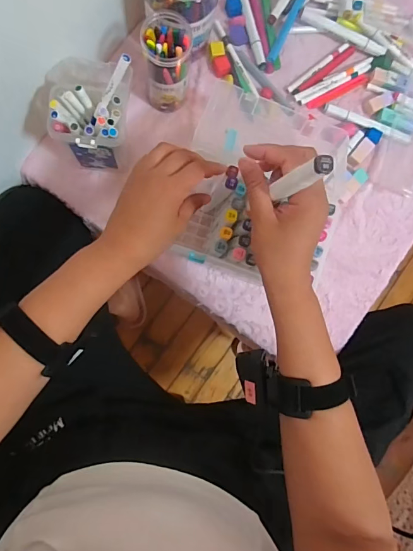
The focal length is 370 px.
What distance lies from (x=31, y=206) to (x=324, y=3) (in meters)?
0.542

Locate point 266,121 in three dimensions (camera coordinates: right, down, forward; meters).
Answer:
(0.093, -0.238, 0.579)

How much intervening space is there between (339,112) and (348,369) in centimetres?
39.6

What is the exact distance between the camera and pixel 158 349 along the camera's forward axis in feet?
3.345

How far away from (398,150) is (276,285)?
1.390 ft

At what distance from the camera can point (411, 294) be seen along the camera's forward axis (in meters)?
1.129

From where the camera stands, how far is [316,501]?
12.85 inches

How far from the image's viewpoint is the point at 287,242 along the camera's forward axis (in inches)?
12.64

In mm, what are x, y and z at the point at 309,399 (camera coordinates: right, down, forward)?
(92, 110, 332)

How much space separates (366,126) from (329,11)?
187mm

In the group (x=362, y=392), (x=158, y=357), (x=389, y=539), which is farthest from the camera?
(x=158, y=357)

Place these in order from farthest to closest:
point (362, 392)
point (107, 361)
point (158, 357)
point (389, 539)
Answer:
point (158, 357) > point (362, 392) > point (107, 361) > point (389, 539)

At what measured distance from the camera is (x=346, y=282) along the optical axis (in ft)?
1.916

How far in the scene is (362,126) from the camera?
0.590m

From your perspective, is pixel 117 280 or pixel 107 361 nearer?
pixel 117 280

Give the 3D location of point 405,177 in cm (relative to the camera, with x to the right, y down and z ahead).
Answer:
(32.1, -15.8, 60.4)

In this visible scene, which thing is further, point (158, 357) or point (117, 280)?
point (158, 357)

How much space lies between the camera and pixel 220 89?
22.45 inches

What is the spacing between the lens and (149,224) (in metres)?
0.359

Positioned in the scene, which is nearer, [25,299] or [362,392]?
[25,299]

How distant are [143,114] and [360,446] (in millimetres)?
509

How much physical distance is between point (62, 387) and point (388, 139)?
58.8 cm

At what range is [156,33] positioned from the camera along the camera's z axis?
46.8 centimetres
